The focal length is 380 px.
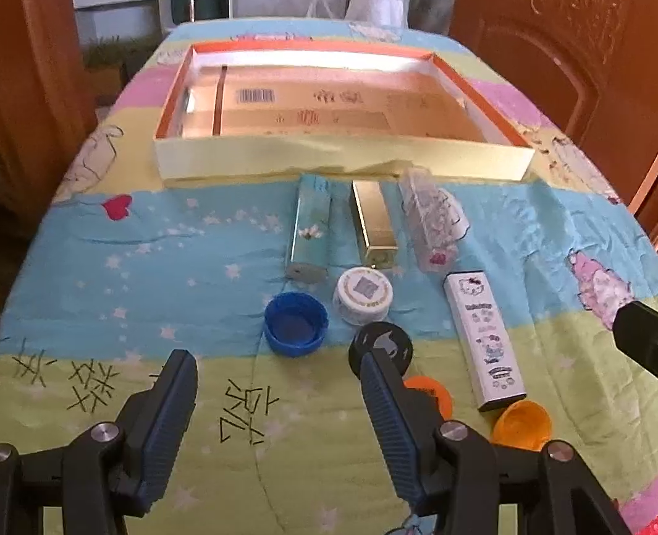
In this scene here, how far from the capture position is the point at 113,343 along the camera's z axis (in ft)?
0.525

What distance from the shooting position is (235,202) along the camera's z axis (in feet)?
0.775

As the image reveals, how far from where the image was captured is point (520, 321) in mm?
203

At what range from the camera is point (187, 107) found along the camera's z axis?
0.304 m

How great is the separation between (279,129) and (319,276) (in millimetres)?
154

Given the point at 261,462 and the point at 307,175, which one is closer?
the point at 261,462

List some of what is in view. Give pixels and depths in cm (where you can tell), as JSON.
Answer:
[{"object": "shallow orange-rimmed box", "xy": [340, 158], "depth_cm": 25.7}, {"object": "gold box", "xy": [372, 223], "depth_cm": 21.7}, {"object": "clear plastic box", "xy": [430, 223]}, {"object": "white Hello Kitty box", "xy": [485, 341], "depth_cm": 18.0}, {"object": "teal tube box", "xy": [311, 229], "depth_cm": 21.6}]

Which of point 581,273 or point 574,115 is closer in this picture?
point 581,273

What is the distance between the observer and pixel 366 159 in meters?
0.262

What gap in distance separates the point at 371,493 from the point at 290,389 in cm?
5.9

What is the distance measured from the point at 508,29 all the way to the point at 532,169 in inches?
28.63

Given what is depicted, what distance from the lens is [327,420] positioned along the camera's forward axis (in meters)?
0.156

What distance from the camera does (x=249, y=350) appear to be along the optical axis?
173 mm

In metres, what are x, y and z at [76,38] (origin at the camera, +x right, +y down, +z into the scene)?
(-0.210, -0.198, 0.227)

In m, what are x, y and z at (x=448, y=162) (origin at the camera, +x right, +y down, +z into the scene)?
(0.093, -0.079, 0.275)

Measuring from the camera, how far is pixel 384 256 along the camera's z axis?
21.1 cm

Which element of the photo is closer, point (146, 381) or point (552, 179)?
point (146, 381)

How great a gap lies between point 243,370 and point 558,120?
2.736 ft
